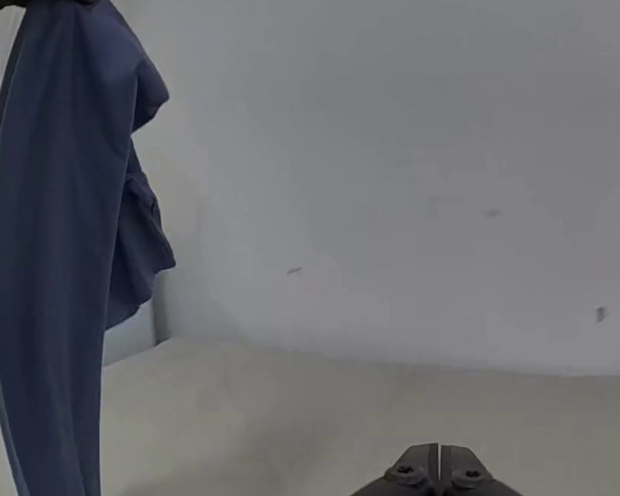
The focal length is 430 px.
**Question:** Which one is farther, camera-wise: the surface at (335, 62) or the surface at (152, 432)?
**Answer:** The surface at (335, 62)

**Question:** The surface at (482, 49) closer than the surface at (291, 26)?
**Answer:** Yes

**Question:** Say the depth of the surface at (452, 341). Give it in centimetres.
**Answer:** 122 cm

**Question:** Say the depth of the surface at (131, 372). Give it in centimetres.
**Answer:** 118 cm

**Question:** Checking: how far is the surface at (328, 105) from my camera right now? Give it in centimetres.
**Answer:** 137 cm

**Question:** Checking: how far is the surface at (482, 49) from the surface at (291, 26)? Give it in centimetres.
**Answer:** 68 cm

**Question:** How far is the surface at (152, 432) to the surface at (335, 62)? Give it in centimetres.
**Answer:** 119 cm

